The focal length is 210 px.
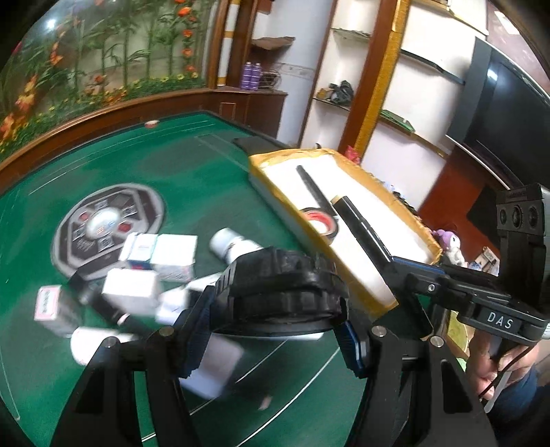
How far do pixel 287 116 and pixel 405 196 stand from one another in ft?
3.66

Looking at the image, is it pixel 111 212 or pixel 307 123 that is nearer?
pixel 111 212

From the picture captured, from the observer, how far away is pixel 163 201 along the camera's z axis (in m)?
0.28

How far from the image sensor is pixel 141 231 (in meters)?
0.23

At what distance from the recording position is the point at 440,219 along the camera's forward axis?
1.02m

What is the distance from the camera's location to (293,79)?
136.3 cm

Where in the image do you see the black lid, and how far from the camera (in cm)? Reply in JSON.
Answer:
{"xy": [282, 292], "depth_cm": 7.1}

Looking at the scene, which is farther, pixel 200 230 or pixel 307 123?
pixel 307 123

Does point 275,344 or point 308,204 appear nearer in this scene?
point 275,344

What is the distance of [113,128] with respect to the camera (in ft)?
2.73

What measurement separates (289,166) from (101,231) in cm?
32.5

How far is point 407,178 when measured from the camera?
3.662 ft

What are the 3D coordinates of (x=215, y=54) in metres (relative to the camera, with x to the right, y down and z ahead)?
(-0.381, -1.190, 1.004)

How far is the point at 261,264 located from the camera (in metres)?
0.08

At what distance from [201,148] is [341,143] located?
3.490ft

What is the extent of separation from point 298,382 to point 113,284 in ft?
0.58

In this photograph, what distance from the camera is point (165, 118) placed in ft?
1.81

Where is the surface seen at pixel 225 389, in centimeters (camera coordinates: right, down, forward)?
(-3.9, 13.0, 13.7)
